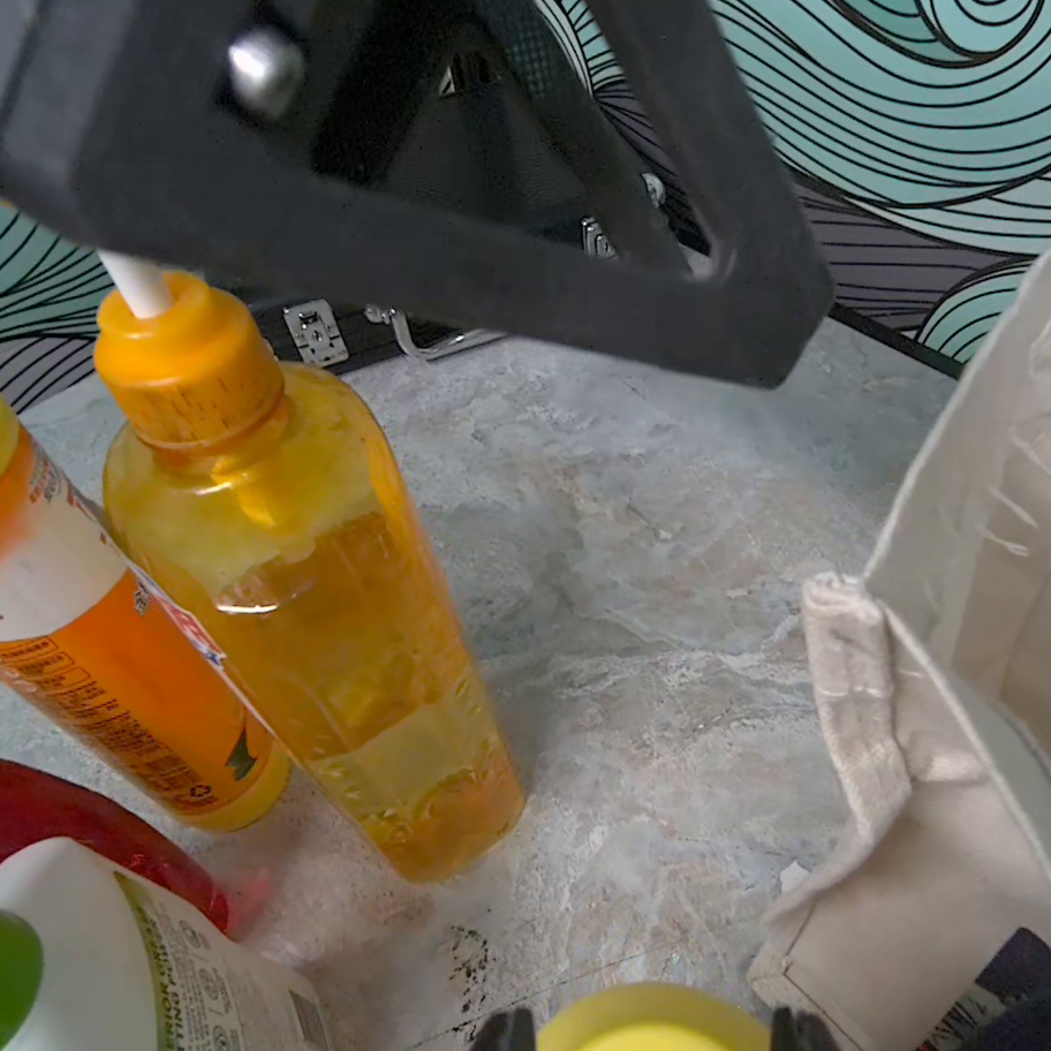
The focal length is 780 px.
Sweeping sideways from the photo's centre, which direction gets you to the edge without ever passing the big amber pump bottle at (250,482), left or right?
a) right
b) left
a) right
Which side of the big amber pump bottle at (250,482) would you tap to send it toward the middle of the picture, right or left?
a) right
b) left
b) left
